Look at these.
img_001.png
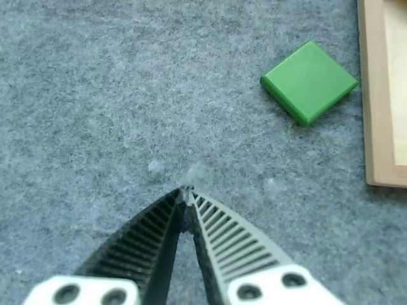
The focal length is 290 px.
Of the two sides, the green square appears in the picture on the right.
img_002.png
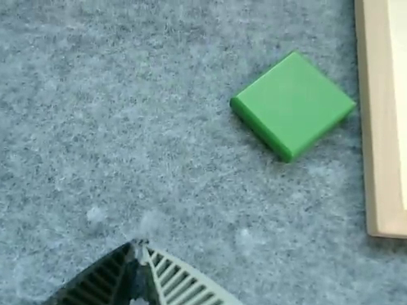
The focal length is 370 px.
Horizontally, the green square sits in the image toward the right.
